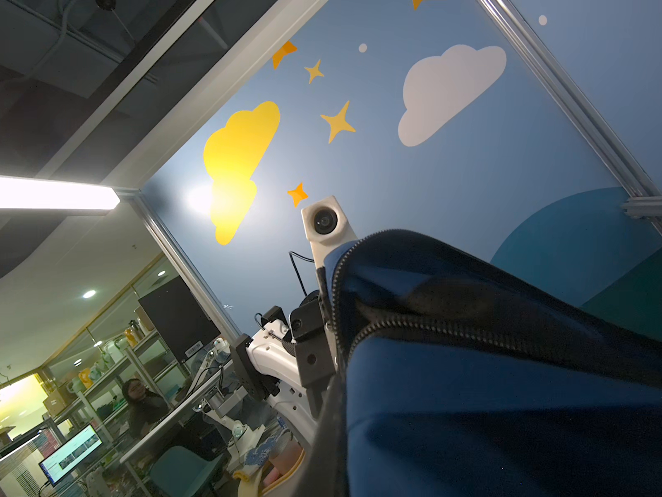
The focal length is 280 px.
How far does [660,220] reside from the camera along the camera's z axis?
593 millimetres

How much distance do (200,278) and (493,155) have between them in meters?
0.86

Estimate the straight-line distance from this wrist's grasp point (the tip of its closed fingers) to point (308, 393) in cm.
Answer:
9.3

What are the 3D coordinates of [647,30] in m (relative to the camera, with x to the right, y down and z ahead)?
(0.531, -0.340, 0.415)

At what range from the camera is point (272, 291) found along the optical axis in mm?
810

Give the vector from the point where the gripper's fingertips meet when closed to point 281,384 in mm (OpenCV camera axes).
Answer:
(-82, 162, 378)

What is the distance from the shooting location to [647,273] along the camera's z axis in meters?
0.55

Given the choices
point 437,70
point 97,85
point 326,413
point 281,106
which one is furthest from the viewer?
point 97,85

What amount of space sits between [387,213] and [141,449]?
2.861 ft

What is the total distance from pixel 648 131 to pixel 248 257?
0.96 metres

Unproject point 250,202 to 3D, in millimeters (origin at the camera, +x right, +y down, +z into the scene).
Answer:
(-225, -126, 793)

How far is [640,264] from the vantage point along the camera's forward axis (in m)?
0.58

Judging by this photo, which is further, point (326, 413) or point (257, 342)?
point (257, 342)

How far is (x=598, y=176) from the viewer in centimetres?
63.2

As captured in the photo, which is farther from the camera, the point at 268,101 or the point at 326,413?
the point at 268,101

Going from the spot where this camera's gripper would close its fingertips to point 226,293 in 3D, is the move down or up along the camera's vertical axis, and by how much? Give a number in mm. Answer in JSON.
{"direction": "down", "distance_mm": 75}

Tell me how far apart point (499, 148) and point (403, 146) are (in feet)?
0.77

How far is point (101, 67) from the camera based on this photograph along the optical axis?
203.3 cm

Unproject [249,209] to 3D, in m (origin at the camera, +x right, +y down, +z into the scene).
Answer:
(-0.227, -0.108, 0.796)

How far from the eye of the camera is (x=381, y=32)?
0.68m

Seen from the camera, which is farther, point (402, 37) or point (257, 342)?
point (402, 37)

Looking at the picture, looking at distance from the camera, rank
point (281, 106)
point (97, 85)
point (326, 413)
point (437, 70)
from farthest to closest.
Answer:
point (97, 85) → point (281, 106) → point (437, 70) → point (326, 413)

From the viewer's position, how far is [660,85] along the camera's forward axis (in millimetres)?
453

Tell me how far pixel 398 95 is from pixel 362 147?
154mm

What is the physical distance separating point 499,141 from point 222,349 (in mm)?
989

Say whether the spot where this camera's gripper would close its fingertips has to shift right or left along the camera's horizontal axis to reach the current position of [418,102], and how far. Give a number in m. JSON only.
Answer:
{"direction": "right", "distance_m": 0.223}

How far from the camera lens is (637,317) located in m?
0.50
